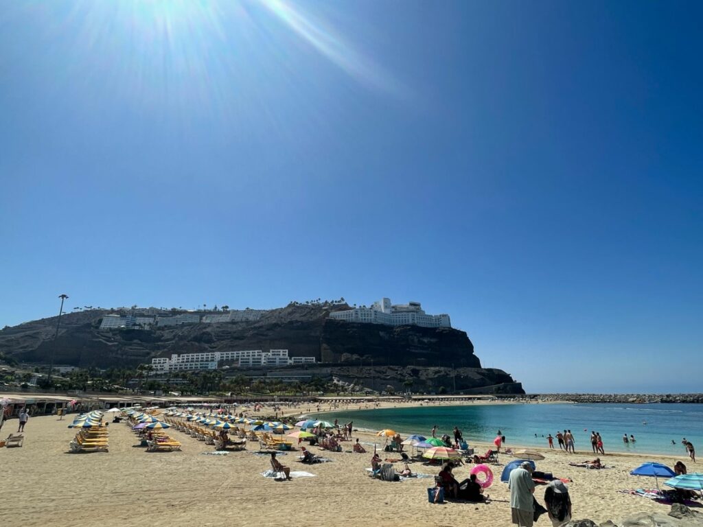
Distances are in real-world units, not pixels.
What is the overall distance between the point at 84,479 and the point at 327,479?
24.9ft

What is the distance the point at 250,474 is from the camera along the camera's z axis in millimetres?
13750

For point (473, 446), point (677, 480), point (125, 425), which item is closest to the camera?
point (677, 480)

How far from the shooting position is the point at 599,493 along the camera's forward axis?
12.5 meters

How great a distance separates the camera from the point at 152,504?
9.66 meters

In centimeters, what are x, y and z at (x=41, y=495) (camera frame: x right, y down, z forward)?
(-788, 591, 1001)

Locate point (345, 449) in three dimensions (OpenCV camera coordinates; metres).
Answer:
(-0.34, 10.69, 22.66)

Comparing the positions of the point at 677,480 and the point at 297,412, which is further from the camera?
the point at 297,412

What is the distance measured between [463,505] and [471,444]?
1980 centimetres

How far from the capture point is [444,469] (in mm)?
11391

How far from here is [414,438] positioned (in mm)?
18703

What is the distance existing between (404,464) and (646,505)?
339 inches

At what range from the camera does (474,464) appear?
18.5 meters

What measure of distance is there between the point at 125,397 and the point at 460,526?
75.3 metres

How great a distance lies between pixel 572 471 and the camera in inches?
669

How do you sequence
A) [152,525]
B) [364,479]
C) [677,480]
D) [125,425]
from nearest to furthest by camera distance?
[152,525], [677,480], [364,479], [125,425]

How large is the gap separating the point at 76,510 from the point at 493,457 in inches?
704

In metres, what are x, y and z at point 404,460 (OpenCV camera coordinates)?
(2.42, 8.97, 17.89)

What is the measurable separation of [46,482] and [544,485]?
15.7 meters

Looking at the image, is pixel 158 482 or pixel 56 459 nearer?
pixel 158 482

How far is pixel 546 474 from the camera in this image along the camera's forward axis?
1377 cm

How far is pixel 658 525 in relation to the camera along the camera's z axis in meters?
5.29
